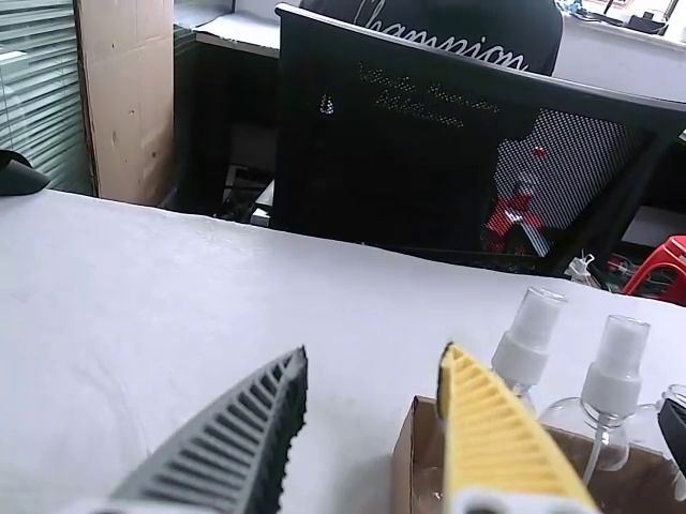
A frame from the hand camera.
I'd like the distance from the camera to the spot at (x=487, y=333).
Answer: 44.4 cm
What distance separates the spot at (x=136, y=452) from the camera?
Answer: 27.7 cm
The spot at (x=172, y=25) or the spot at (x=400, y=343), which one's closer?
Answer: The spot at (x=400, y=343)
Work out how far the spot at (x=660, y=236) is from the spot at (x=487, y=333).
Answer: 233.8 cm
